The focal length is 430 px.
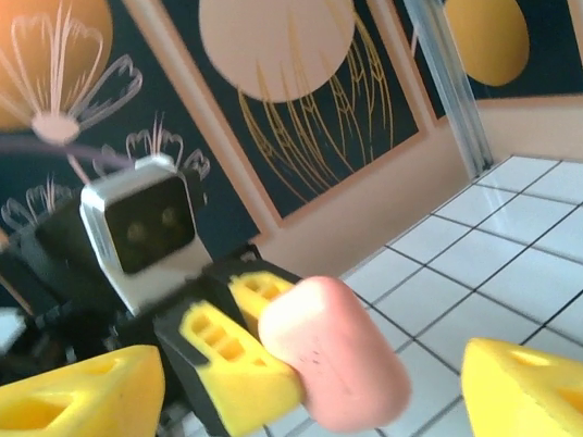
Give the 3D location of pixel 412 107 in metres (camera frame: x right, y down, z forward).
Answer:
(0.222, -0.204, 0.777)

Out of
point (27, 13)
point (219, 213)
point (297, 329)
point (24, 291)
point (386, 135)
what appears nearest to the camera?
point (297, 329)

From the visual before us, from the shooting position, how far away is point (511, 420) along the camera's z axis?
0.072 m

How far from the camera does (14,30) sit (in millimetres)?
551

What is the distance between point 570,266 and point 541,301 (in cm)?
6.3

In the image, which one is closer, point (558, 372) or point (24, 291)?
point (558, 372)

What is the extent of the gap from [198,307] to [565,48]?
626mm

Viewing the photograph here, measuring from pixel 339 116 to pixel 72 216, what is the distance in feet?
1.778

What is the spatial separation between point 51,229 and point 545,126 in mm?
707

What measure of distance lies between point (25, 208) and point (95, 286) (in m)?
0.431

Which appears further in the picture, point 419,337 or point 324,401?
point 419,337

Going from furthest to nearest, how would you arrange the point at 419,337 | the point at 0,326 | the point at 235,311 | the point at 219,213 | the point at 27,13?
the point at 219,213
the point at 27,13
the point at 419,337
the point at 0,326
the point at 235,311

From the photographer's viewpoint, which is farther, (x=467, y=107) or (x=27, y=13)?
(x=467, y=107)

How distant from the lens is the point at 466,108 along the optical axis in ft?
2.582

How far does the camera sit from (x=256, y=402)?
16.1cm

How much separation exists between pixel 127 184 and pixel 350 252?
2.072ft

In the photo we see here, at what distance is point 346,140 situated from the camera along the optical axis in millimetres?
745

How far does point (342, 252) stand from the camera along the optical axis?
78.3 centimetres

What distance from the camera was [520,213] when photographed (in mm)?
619

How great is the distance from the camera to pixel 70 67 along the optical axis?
1.906ft

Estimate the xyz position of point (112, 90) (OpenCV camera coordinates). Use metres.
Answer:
(-0.253, -0.181, 0.605)

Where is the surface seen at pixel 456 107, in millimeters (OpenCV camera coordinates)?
(308, -208, 788)

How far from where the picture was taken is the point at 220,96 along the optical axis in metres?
0.658
